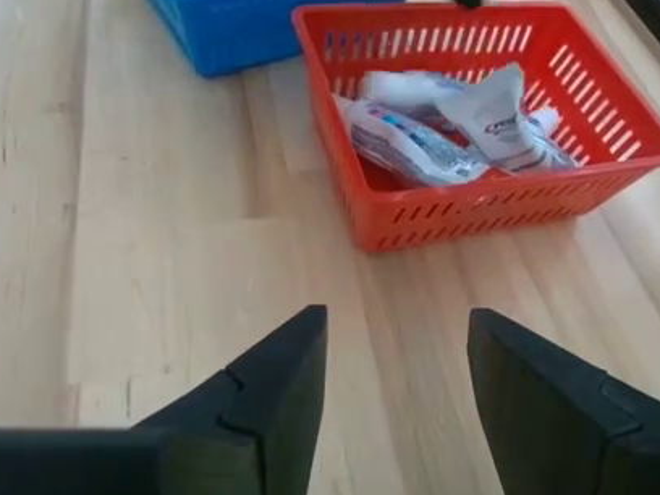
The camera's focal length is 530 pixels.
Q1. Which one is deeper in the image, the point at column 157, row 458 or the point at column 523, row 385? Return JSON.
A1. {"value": "point at column 523, row 385"}

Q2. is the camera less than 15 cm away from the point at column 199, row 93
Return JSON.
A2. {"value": false}

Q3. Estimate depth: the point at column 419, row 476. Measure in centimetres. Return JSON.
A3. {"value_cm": 19.3}

